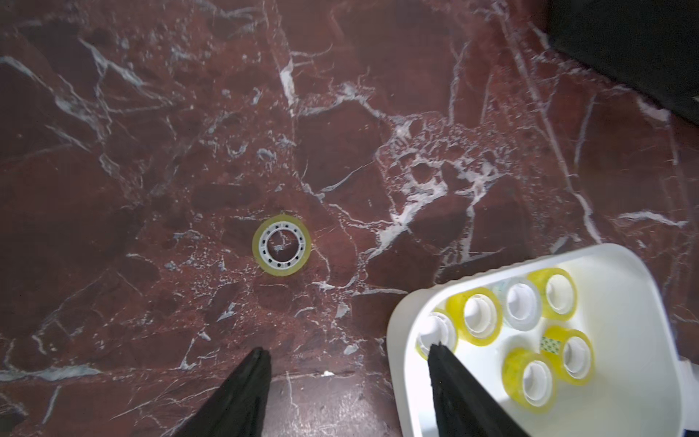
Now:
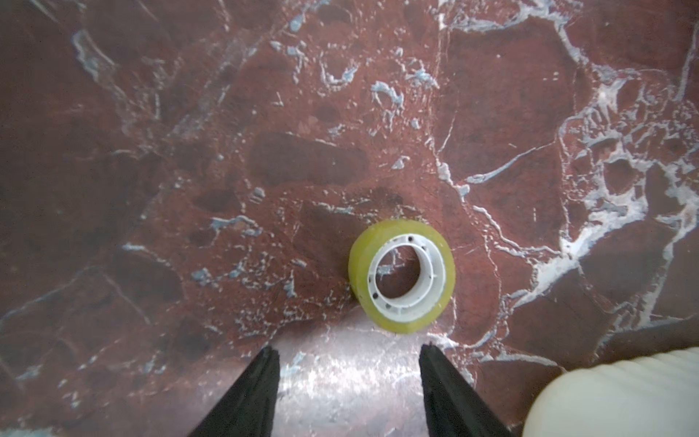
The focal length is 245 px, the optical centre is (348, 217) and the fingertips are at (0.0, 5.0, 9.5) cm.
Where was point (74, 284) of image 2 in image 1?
[101, 279]
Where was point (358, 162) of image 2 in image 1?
[254, 191]
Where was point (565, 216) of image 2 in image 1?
[391, 201]
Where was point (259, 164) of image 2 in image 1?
[197, 201]
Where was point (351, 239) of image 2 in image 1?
[255, 233]
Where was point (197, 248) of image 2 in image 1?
[167, 250]
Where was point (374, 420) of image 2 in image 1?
[286, 341]
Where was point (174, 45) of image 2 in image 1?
[148, 151]
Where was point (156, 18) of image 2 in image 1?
[139, 141]
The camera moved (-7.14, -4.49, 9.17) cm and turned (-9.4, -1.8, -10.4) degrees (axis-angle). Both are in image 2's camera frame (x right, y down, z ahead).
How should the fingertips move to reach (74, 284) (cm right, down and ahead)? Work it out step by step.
In image 1: (101, 279)
Lens distortion: small
With the camera's turn undone = (101, 279) rotated by (9.4, 1.8, 10.4) degrees = (116, 194)
Shift in y = 194 − 284 = -90 px
Pixels from centre = 194 − 217 = -23 px
Depth = (focal length × move down − pixels from centre × move ahead) ÷ shift = (245 × (-4.49) − (-23) × 9.17) ÷ (-90) = (-1100.05 − (-210.91)) ÷ (-90) = -889.14 ÷ (-90) = 9.9 cm
Right of the camera ≈ -11.1 cm
Down from the camera ≈ 2.5 cm
From the fingertips = (right, down, depth) − fingertips = (-11.1, 2.5, 9.9) − (0.0, 5.0, 9.5) = (-11.1, -2.5, 0.4) cm
Is that point where the fingertips would close? no
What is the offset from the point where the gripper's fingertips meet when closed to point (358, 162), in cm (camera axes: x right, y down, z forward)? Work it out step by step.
In image 1: (254, 191)
Lens distortion: small
With the camera's turn undone = (254, 191) rotated by (9.4, 1.8, 10.4) degrees = (269, 133)
Shift in x = 269 − 358 = -89 px
Pixels from centre = 269 − 348 = -79 px
Depth = (focal length × move right − pixels from centre × move ahead) ÷ shift = (245 × (-7.14) − (-79) × 9.17) ÷ (-89) = (-1749.3 − (-724.43)) ÷ (-89) = -1024.87 ÷ (-89) = 11.5 cm
Right of the camera ≈ 0.5 cm
Down from the camera ≈ -2.4 cm
From the fingertips = (right, down, depth) − fingertips = (0.5, -2.4, 11.5) − (0.0, 5.0, 9.5) = (0.5, -7.4, 2.0) cm
Is that point where the fingertips would close? no
